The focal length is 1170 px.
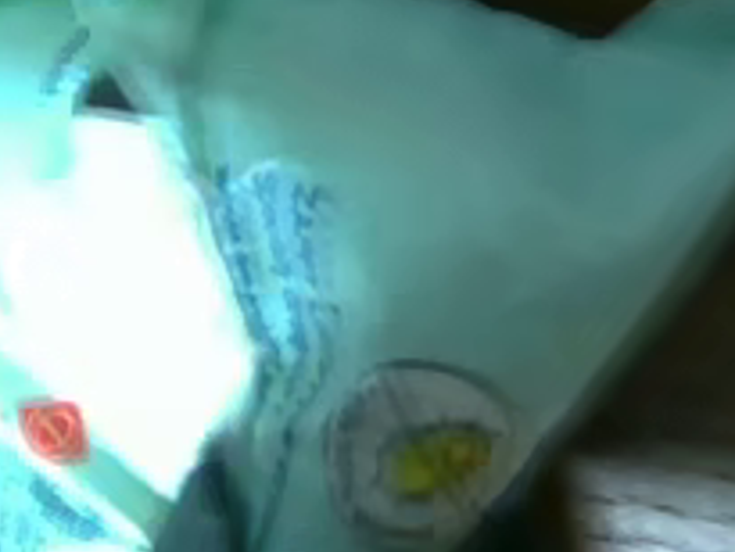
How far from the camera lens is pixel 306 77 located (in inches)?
3.16

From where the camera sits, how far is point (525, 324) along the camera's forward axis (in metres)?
0.08

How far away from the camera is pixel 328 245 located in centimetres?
7.9

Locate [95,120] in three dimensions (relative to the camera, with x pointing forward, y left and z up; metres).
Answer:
(0.085, 0.020, 0.012)

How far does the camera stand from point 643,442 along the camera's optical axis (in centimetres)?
10.1

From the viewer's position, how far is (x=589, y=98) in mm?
83

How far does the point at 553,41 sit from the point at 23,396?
0.05 metres

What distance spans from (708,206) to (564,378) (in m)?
0.02

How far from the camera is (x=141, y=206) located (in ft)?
0.28

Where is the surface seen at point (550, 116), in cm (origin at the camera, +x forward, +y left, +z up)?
(8.2, -1.3, 1.1)

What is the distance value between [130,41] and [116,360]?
25 mm

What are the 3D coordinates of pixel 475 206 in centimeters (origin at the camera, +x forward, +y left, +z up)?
(8.0, -0.7, 0.5)

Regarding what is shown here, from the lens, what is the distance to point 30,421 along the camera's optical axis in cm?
10.0

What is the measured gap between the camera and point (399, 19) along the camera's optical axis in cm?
8.4

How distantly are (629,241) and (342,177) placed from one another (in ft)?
0.07

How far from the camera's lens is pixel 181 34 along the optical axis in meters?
0.08
